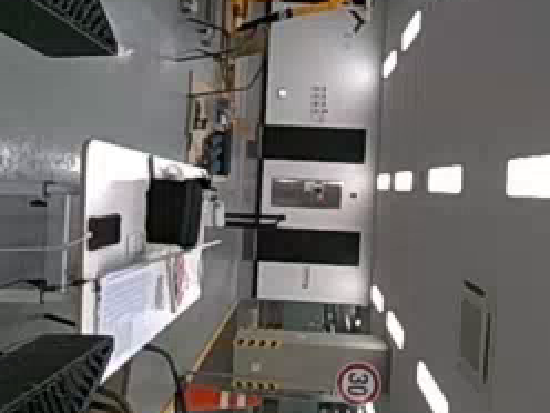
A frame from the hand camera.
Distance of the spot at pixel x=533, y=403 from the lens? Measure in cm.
Roughly 303.9 cm.
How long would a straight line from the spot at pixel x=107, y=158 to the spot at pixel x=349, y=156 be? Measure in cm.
That's roughly 776.8 cm.
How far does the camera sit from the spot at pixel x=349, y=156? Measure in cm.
872.3 cm or so.
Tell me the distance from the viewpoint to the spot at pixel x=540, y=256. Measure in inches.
The camera is 118.7 in from the spot at pixel x=540, y=256.
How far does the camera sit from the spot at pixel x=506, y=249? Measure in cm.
350.6 cm from the camera.
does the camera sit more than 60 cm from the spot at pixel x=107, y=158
Yep.
